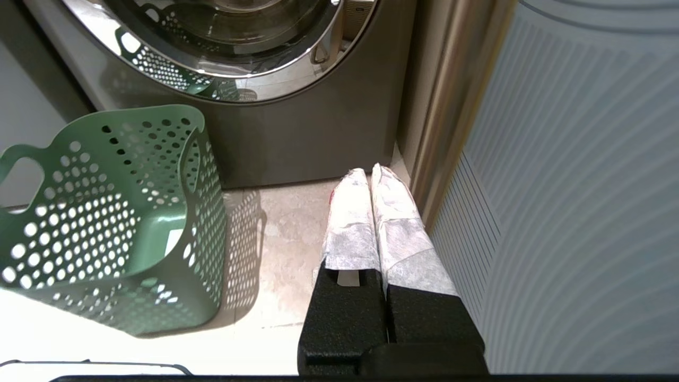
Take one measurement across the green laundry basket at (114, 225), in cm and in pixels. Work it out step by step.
Physical size ≈ 41.9 cm
Edge pixels: (114, 111), (114, 327)
Size in pixels = 327 − 111 = 216 px
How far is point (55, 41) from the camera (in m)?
0.616
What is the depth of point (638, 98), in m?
0.201
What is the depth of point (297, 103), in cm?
74.8
